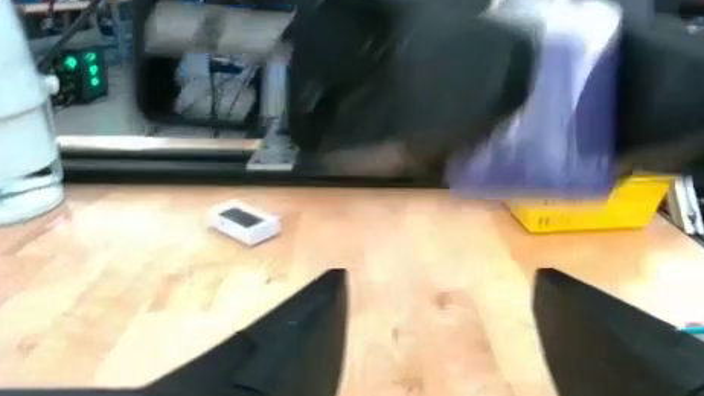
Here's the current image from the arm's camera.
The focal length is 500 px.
depth of the adapter at (x=556, y=101)	0.083 m
distance between the spot at (x=278, y=233) and the adapter at (x=556, y=101)	0.381 m
the spot at (x=435, y=274) distance to camera	0.387 m
more remote of the spot at (x=320, y=314) and the spot at (x=192, y=5)	the spot at (x=192, y=5)
line length the spot at (x=598, y=159) to the spot at (x=192, y=5)	0.111 m
